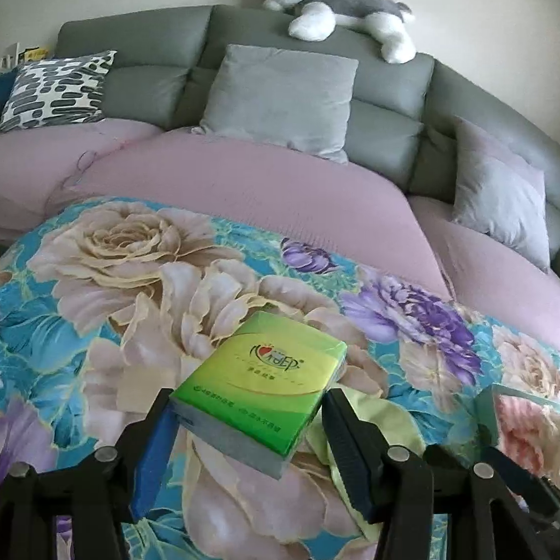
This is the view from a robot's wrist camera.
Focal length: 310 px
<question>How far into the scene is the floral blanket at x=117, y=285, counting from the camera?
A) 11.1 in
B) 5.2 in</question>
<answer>A</answer>
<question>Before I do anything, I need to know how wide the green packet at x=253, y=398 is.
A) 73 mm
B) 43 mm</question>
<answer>B</answer>
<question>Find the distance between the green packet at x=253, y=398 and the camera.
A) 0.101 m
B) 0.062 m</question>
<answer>A</answer>
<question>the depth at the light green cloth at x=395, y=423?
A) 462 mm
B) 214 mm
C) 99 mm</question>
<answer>B</answer>
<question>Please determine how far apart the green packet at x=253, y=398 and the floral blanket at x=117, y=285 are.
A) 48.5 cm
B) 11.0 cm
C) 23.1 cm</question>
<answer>C</answer>
